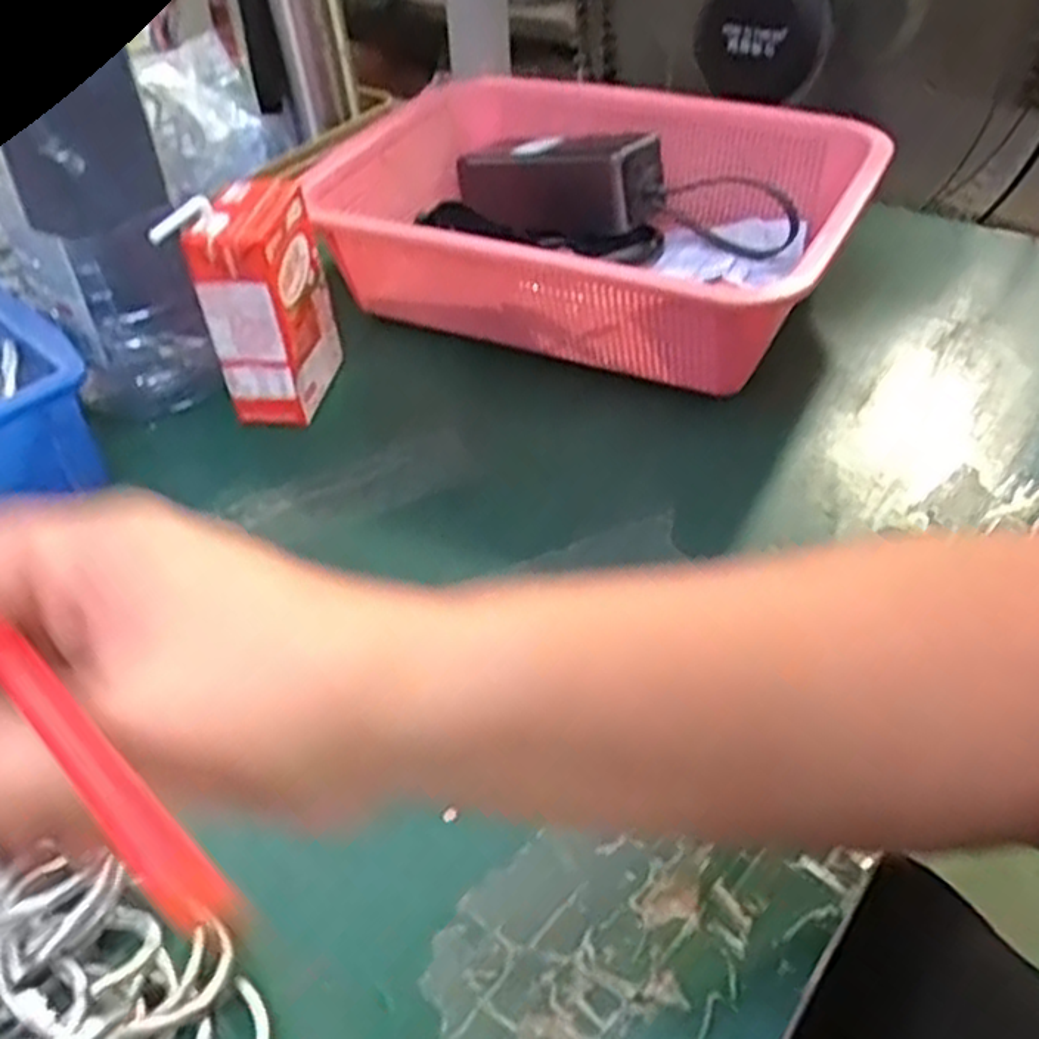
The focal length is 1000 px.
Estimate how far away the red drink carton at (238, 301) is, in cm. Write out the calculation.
Opposite edges: (192, 196), (308, 424)
True span ≈ 13.2 cm
Span in pixels = √((308 − 192)² + (424 − 196)²) = 256 px
Distance from the camera = focal length × true span ÷ span in pixels = 1000 × 13.2 ÷ 256 = 51.6 cm
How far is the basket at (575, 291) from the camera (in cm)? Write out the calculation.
Opposite edges: (316, 163), (823, 276)
True span ≈ 30.6 cm
Span in pixels = √((823 − 316)² + (276 − 163)²) = 519 px
Distance from the camera = focal length × true span ÷ span in pixels = 1000 × 30.6 ÷ 519 = 59.0 cm
